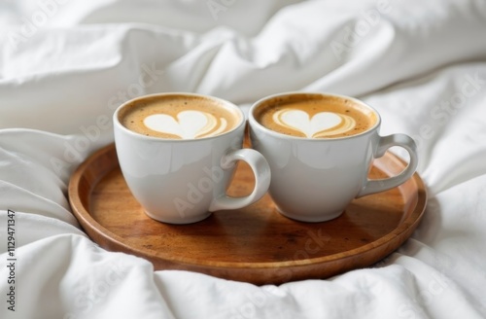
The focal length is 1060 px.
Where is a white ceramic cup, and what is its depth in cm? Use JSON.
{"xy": [325, 166], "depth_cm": 71.5}
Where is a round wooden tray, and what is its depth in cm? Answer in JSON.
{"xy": [247, 229], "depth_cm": 73.9}
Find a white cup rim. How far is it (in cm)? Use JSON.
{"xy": [176, 139], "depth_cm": 69.6}
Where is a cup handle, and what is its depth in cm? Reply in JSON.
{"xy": [400, 176], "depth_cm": 75.6}
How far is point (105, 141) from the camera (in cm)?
84.7
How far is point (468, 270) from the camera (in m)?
0.70
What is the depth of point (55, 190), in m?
0.76
